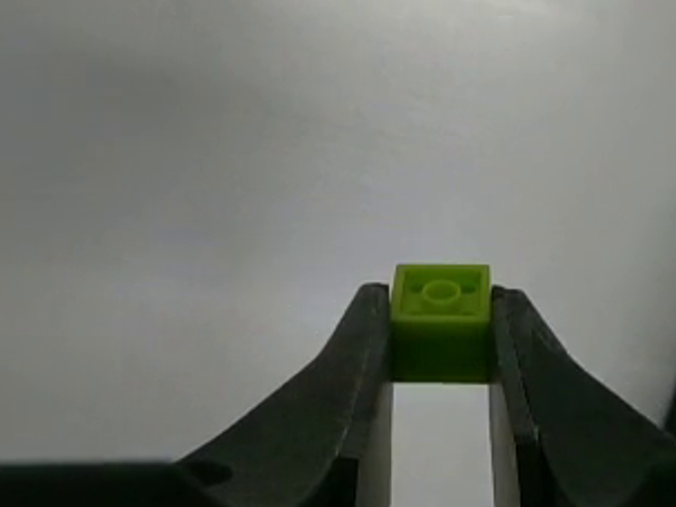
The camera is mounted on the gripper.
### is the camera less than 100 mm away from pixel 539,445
Yes

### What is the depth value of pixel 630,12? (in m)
Roughly 0.316 m

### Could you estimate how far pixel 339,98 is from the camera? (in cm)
Roughly 31.4 cm

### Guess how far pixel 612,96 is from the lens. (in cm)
Roughly 32.7 cm

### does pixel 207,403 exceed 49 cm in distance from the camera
No

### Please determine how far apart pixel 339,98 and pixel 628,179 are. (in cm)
Roughly 12.2 cm

